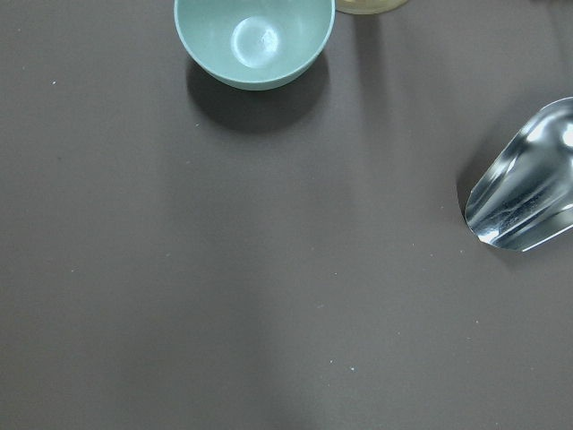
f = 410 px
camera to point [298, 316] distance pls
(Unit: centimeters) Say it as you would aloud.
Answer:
thirty-seven centimetres
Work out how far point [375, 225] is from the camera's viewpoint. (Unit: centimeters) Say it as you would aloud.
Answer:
thirty-eight centimetres
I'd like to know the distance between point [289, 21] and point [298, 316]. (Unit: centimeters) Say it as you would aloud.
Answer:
twenty-seven centimetres
